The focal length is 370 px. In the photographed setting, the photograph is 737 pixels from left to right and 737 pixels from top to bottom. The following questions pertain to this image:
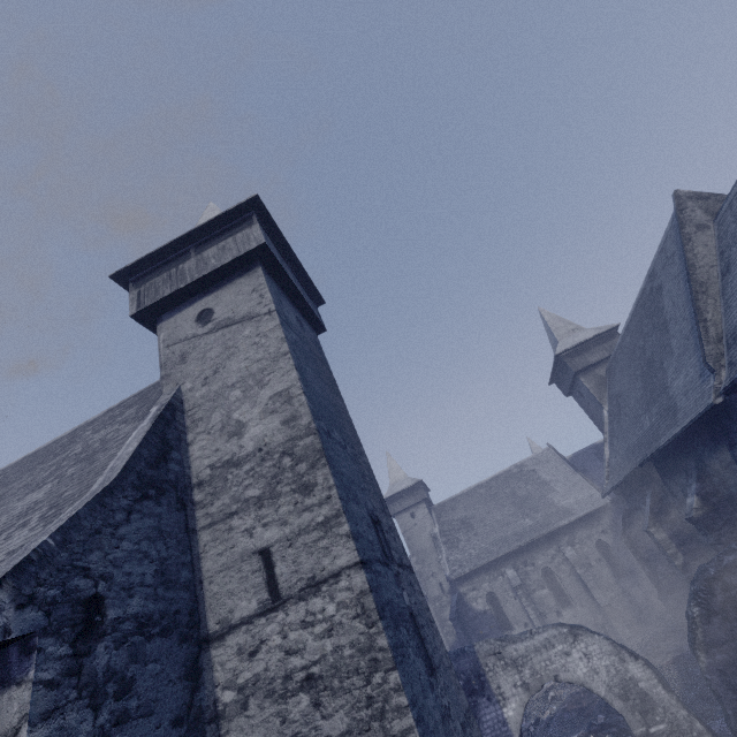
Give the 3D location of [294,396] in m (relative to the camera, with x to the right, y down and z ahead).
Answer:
(-1.39, 0.53, 6.89)

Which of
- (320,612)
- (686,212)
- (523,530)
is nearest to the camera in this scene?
(320,612)

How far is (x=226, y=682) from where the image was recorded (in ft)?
16.5

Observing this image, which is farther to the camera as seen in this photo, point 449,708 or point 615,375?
point 615,375

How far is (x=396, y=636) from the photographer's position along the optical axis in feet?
16.6

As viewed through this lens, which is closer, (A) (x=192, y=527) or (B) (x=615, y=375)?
(A) (x=192, y=527)

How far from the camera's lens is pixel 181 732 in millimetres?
4355

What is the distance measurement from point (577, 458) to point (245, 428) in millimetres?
33425

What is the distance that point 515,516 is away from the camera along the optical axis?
29766 mm

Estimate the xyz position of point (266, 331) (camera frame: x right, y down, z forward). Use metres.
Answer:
(-2.19, -0.81, 7.93)

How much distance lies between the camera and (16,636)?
135 inches

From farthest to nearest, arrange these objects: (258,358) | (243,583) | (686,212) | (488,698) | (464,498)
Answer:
1. (464,498)
2. (686,212)
3. (488,698)
4. (258,358)
5. (243,583)

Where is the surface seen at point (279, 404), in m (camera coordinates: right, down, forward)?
(-1.68, 0.68, 6.92)

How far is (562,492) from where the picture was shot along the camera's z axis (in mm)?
29531

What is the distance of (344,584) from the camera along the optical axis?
16.8 ft

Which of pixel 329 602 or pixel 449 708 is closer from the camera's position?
pixel 329 602

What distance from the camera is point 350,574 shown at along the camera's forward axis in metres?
5.16

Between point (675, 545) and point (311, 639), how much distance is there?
17.2m

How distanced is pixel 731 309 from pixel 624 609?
23.5 meters

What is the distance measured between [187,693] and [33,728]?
1.85 m

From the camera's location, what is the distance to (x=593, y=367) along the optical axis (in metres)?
23.6

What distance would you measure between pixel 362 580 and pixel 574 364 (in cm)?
2306

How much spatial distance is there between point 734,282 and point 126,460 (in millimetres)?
14939
